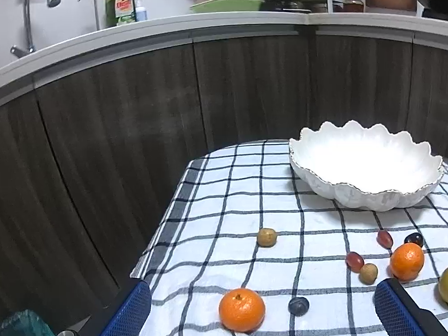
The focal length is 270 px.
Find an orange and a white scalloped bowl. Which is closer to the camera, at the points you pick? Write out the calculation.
Orange: pixel (242, 308), depth ≈ 25.3 cm
White scalloped bowl: pixel (375, 170), depth ≈ 51.8 cm
Compare the depths: 25.3 < 51.8
Closer to the camera: orange
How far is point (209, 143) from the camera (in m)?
0.755
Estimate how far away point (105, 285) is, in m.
0.681
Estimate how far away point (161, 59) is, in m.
0.556
